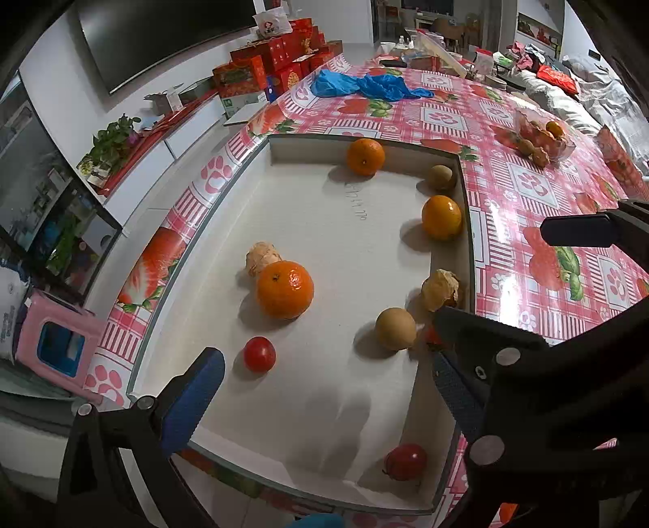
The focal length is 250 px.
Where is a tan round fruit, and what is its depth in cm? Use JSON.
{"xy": [395, 327], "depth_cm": 14.3}
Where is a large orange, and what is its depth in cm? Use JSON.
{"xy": [284, 286], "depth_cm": 15.3}
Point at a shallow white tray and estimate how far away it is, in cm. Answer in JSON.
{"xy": [312, 427], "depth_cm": 13.9}
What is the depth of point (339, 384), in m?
0.151
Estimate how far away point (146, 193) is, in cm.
113.5
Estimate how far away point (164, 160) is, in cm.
118.4
